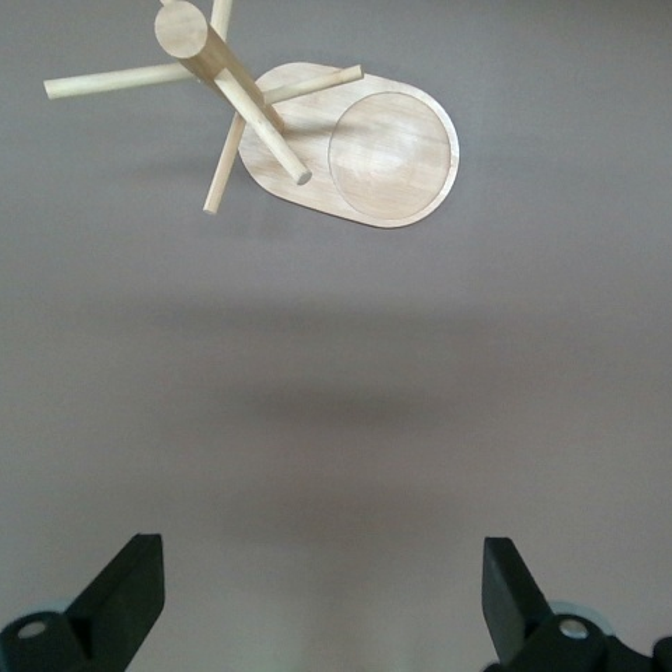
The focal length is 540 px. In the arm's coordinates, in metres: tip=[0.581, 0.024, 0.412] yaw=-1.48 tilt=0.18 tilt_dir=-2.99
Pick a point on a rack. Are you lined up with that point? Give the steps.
Rack: pixel (375, 147)
Going straight down, the gripper lands at: (345, 296)
Error right in the image ~ 0.033 m
Error up in the image ~ 0.146 m
Image right, in the arm's axes = (cos(yaw), sin(yaw)) = (cos(-1.48), sin(-1.48)) = (0.091, -0.996)
Image up, in the arm's axes = (-sin(yaw), cos(yaw)) = (0.996, 0.091)
Move = error right * image right + error up * image up = 0.033 * (0.091, -0.996) + 0.146 * (0.996, 0.091) = (0.148, -0.020) m
New position = tip + move = (0.581, 0.024) + (0.148, -0.020) = (0.729, 0.004) m
Length of the move = sqrt(0.148**2 + (-0.020)**2) = 0.149 m
Lined up (within 0.02 m)? 0.149 >= 0.02, so no
